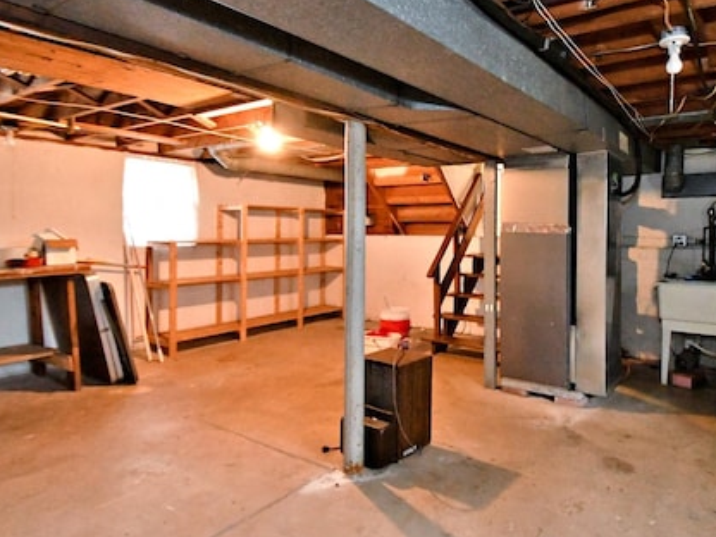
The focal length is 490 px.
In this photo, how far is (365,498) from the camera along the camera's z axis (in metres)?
2.31

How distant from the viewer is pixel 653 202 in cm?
424

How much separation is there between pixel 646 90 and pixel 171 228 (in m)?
4.59

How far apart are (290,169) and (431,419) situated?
3.69 metres

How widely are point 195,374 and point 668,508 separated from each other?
3568 millimetres

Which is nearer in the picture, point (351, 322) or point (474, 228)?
point (351, 322)

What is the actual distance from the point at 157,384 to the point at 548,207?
10.8 ft

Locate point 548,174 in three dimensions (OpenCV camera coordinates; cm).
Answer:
(141, -70, 342)

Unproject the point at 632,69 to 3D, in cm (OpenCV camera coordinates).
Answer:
(149, -108, 241)

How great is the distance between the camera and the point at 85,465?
2.80 meters

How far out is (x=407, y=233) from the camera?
6.38m

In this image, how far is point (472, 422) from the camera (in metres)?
3.12

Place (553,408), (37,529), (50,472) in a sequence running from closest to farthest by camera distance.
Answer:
(37,529), (50,472), (553,408)

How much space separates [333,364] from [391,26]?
357 cm

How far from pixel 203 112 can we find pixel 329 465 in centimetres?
245

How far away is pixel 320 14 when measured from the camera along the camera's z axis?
4.14ft

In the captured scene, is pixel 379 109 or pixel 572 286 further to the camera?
pixel 572 286

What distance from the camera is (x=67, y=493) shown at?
2.52m

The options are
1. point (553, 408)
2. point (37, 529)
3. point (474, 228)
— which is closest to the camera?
point (37, 529)

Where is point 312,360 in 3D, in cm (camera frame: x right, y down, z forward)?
(-39, 84, 468)

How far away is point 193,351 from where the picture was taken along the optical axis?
16.8 feet

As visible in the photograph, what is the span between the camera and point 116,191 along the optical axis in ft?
16.5

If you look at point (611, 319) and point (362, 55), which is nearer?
point (362, 55)
